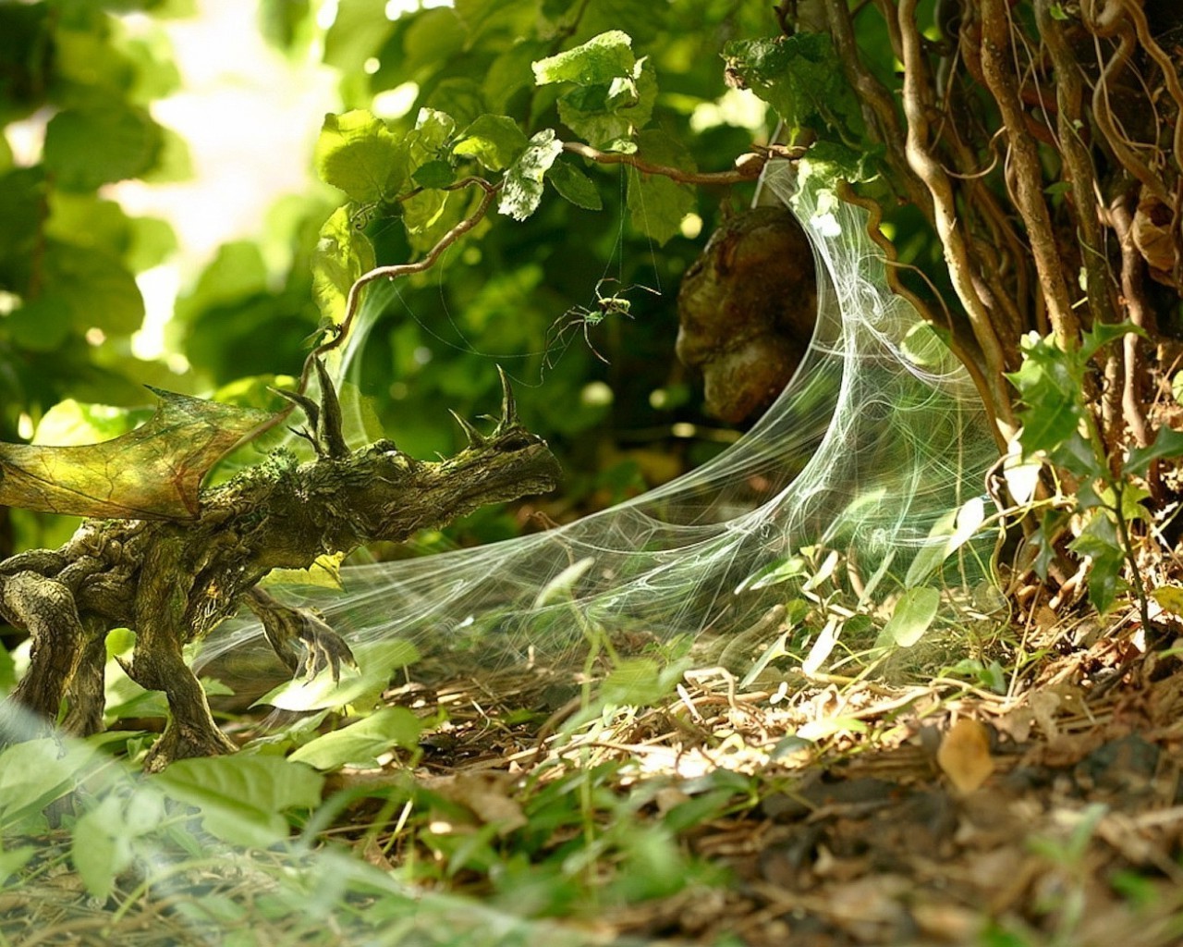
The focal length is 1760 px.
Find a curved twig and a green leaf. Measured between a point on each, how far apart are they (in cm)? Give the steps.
Curved twig: pixel (670, 172), depth: about 73.3 cm
Green leaf: pixel (243, 794), depth: about 58.7 cm
Difference in the image plane: about 27.7 cm
Depth difference = 73.3 - 58.7 = 14.6 cm
Straight-line distance = sqrt(difference in the image plane^2 + depth difference^2) = sqrt(27.7^2 + 14.6^2) = 31.3 cm
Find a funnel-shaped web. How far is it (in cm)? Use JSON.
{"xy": [738, 506], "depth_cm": 84.9}
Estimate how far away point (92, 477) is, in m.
0.675
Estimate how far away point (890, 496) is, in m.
0.782
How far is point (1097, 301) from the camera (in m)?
0.705
